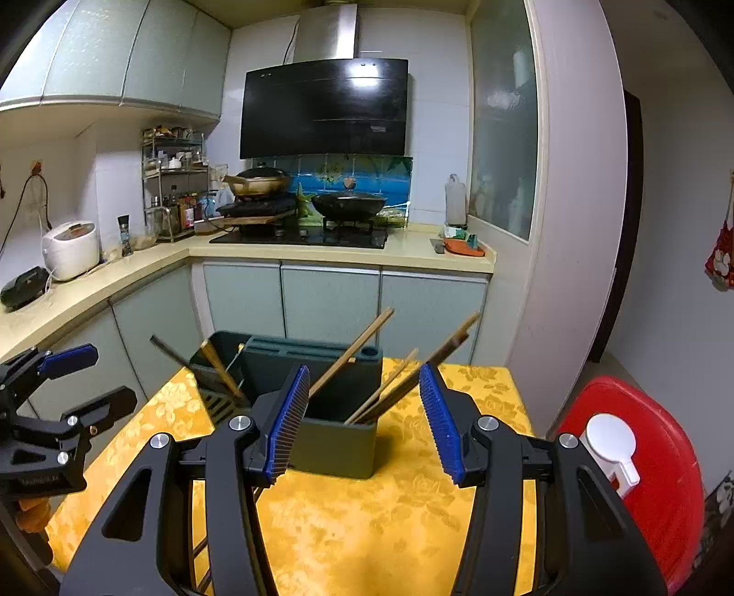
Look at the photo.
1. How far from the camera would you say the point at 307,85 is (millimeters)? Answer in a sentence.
The point at 307,85 is at a depth of 1056 mm.
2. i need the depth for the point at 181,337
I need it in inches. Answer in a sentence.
Looking through the camera, the point at 181,337 is about 39.9 in away.
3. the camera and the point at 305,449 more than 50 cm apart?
no
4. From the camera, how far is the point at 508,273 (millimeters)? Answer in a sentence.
Measured from the camera, the point at 508,273 is 765 mm away.
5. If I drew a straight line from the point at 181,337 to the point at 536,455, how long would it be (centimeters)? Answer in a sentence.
Between the point at 181,337 and the point at 536,455, the distance is 126.3 cm.
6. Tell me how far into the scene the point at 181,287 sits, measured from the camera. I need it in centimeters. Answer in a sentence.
The camera sees the point at 181,287 at a depth of 99.3 cm.
